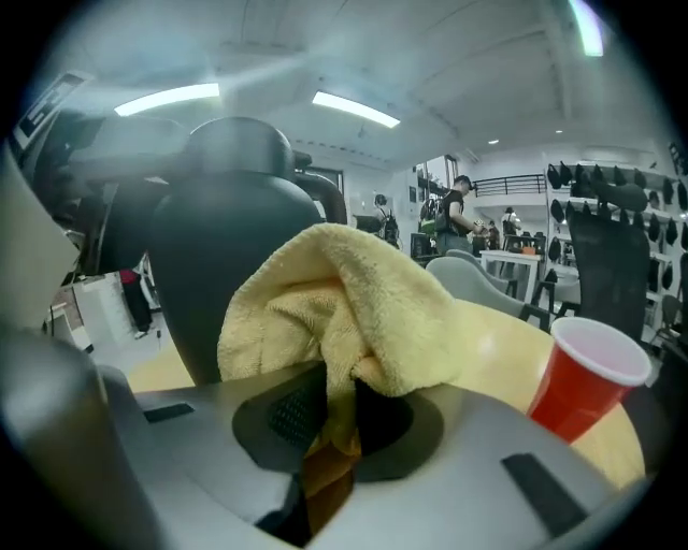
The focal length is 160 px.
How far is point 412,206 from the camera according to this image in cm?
432.1

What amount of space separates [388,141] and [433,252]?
3478 millimetres

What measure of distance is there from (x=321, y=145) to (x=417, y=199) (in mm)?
3118

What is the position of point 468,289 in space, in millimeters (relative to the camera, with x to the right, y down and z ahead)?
(525, 44, 597)

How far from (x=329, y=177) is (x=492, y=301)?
3825 mm

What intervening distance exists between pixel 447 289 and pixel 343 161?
3.819 meters

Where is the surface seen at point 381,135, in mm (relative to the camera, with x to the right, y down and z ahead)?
(684, -2700, 2450)

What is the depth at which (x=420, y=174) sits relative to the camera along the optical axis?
4.524 metres

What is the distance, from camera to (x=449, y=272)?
610 millimetres

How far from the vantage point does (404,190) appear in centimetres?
410.2

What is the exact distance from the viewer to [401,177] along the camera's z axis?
3.979 meters

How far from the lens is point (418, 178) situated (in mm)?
4494

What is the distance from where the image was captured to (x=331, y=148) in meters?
2.890

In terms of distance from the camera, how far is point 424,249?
14.756ft

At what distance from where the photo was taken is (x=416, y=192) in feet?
14.136

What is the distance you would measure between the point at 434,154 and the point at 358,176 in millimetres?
1830

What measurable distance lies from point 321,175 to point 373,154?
4.214ft

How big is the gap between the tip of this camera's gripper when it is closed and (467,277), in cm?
72.5

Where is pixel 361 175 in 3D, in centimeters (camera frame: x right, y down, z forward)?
(40.8, -248.3, 351.6)
